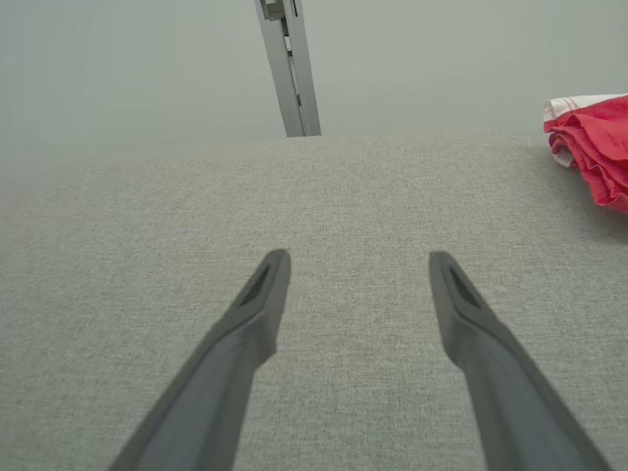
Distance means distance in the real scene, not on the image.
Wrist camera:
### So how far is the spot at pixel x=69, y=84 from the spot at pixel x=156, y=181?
The distance is about 22.5 inches.

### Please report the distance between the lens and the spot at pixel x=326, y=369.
I'd say 7.1 inches.

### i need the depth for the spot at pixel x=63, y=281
Its depth is about 10.6 inches.

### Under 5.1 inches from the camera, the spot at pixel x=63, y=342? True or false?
False.

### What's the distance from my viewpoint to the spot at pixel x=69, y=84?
About 29.7 inches.

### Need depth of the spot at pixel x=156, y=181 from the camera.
14.8 inches from the camera.

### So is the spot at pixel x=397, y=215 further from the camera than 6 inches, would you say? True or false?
True.

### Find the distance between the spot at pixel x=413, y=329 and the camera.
It's 7.4 inches away.

